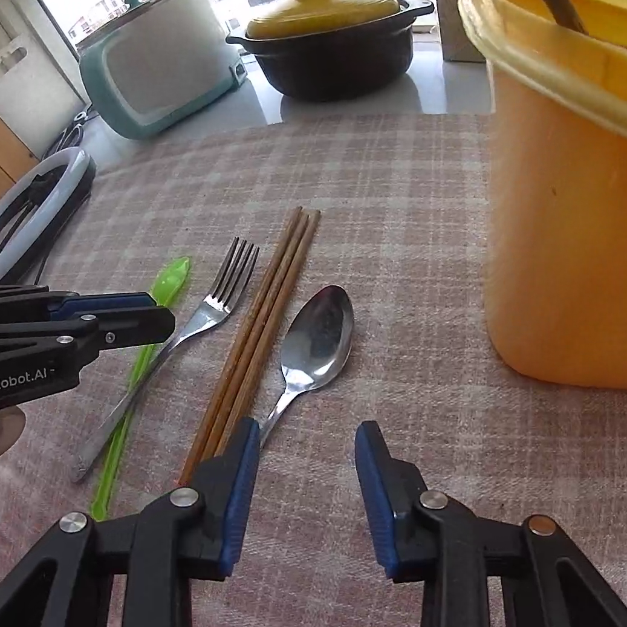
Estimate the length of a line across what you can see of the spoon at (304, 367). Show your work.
Actual span: about 2.7 cm
Endpoints: (281, 356), (330, 381)
Span in the image = sqrt((330 - 281)^2 + (381 - 356)^2) = 55 px
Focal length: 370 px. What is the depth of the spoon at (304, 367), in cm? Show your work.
Distance from the camera = focal length * actual span / span in the image = 370 * 2.7 / 55 = 18.2 cm
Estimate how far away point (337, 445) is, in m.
0.16
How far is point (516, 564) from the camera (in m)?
0.06
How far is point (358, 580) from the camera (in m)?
0.13
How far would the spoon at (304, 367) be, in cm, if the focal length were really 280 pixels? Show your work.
Distance from the camera = focal length * actual span / span in the image = 280 * 2.7 / 55 = 13.7 cm
